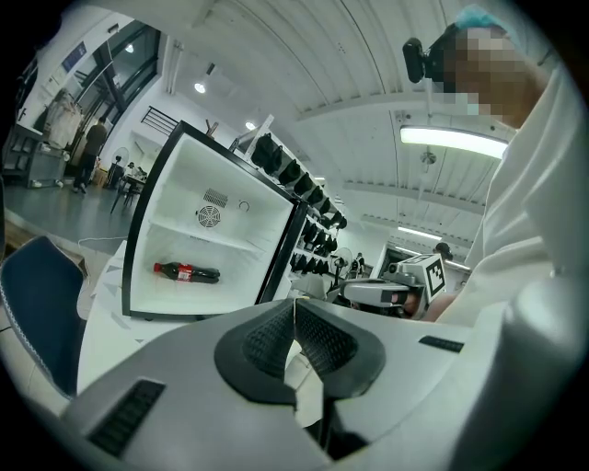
The bottle located at (x=187, y=271) sits 0.40 metres from the camera.
The distance of the spot at (x=386, y=129) from the bottle located at (x=187, y=271) is about 2.32 metres.
The camera sees the spot at (x=382, y=120) at a depth of 1.23 metres.
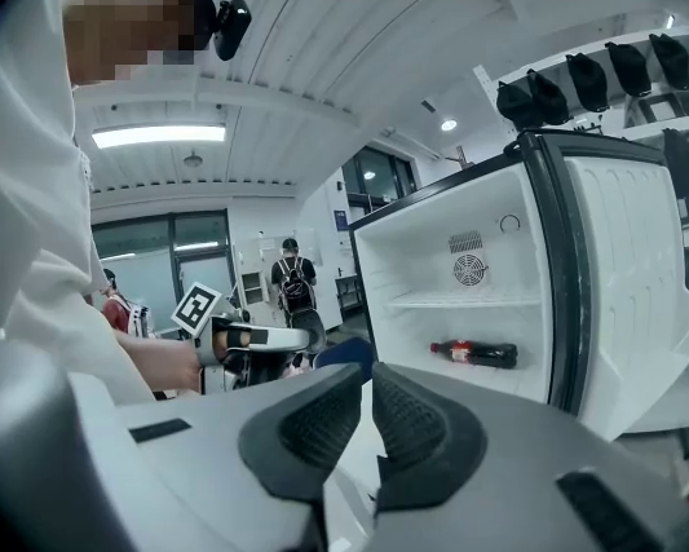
The spot at (x=255, y=153) sits 2.23 metres from the camera.
The distance of the spot at (x=255, y=153) from the spot at (x=491, y=247) is about 2.86 metres.
The camera sees the spot at (x=491, y=247) at a depth of 0.38 metres.
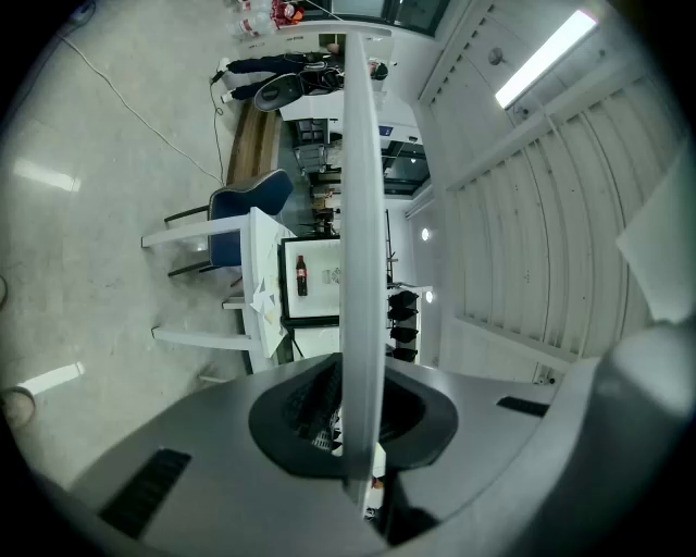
The spot at (x=327, y=151) sits 3.21 metres from the camera.
The distance of the open fridge located at (x=321, y=286) from the spot at (x=457, y=195) is about 2.41 metres.
The camera sees the open fridge located at (x=321, y=286) at a depth of 0.99 metres.
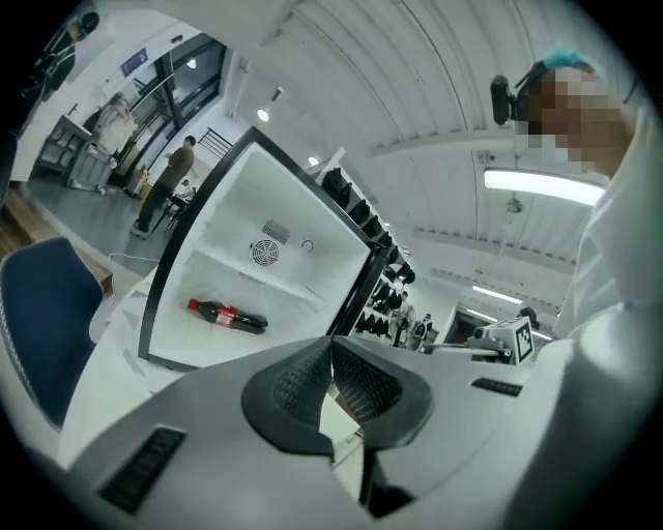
The dark bottle located at (x=226, y=317) sits 0.37 metres from the camera.
The distance of the dark bottle located at (x=226, y=317) from the round fan vent located at (x=263, y=253) is about 0.21 metres.
The camera sees the spot at (x=358, y=131) at a depth of 1.57 metres.
